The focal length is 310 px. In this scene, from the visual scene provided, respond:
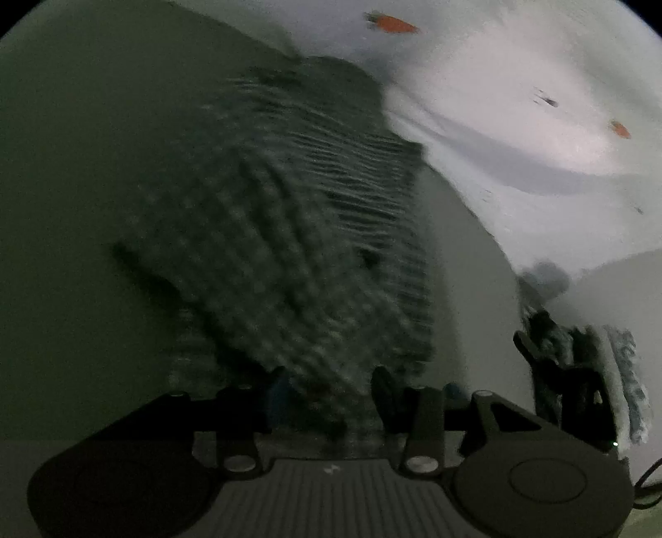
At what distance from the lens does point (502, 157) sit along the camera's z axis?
530 mm

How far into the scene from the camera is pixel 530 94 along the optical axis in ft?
1.243

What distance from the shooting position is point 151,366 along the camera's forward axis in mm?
157

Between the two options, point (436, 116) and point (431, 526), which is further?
point (436, 116)

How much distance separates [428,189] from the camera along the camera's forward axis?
48.4cm

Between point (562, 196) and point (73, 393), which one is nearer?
point (73, 393)

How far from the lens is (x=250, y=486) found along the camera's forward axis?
0.053m

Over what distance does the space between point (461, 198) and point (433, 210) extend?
181mm

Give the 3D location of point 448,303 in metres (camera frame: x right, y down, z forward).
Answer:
(0.156, -0.004, 0.405)

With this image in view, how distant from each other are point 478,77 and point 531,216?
38.6 cm

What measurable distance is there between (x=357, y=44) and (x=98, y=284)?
1.605 ft

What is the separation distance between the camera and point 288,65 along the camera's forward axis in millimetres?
340

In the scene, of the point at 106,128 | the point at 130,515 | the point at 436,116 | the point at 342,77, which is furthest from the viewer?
the point at 436,116

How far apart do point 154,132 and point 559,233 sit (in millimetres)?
873

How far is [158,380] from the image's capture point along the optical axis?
15.8cm

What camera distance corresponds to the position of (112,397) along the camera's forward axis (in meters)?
0.137

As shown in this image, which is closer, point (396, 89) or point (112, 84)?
point (112, 84)

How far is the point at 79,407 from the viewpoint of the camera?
0.403 feet

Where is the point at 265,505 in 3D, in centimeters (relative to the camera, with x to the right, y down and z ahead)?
(-1.2, 3.6, 4.8)

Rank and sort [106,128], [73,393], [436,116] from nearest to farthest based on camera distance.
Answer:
1. [73,393]
2. [106,128]
3. [436,116]

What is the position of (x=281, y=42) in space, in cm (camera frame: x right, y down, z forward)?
(-8.0, -41.2, 35.2)

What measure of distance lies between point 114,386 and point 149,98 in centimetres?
23.7

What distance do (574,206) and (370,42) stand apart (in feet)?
2.019
